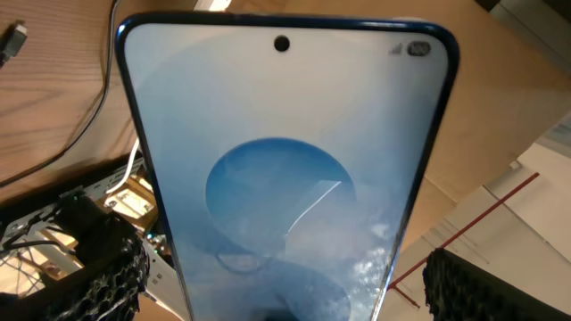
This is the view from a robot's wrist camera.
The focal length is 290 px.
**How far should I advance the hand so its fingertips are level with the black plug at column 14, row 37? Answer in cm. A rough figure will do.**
21 centimetres

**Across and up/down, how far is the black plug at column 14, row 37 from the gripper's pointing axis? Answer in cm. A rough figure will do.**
left by 24 centimetres; up by 6 centimetres

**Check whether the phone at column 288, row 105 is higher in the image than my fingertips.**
yes

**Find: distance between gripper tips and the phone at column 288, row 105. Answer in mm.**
53 millimetres

